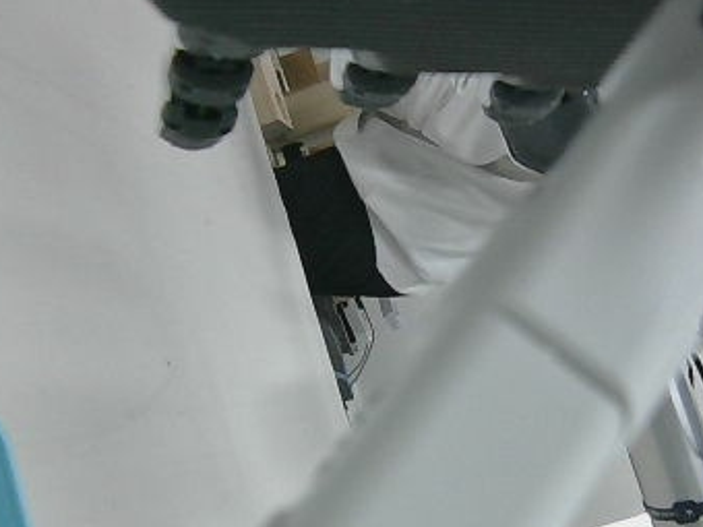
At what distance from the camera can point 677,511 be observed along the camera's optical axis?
79.3 cm

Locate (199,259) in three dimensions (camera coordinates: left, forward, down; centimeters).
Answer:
(13.8, 89.4, -0.3)

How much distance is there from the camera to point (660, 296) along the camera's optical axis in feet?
0.231

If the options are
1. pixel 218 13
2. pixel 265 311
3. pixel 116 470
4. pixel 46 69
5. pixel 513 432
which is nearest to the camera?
pixel 513 432

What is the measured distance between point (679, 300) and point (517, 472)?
1.8 centimetres

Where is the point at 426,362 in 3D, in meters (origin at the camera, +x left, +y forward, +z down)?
(-0.006, 0.076, 0.008)

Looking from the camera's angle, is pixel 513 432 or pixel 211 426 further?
pixel 211 426

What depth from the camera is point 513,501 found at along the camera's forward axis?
0.070 metres

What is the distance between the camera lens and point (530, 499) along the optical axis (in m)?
0.070

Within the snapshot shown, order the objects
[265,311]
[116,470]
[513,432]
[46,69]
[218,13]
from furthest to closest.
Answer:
[265,311]
[46,69]
[116,470]
[218,13]
[513,432]

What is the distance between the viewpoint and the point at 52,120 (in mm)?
711

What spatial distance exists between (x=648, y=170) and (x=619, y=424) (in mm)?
20

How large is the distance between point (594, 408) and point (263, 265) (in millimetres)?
1023

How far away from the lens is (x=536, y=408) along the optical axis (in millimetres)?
71

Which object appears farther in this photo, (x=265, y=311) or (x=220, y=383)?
(x=265, y=311)

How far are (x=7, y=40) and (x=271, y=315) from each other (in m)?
0.436

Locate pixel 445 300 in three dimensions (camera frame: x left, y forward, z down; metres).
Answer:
(-0.008, 0.081, 0.003)

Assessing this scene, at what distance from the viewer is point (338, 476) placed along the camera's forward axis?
76 mm

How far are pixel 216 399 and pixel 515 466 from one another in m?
0.737

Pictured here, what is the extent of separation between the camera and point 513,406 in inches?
2.81

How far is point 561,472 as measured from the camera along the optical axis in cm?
7.1

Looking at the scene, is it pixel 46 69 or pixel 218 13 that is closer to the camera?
pixel 218 13

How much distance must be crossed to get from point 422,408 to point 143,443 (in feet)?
1.979
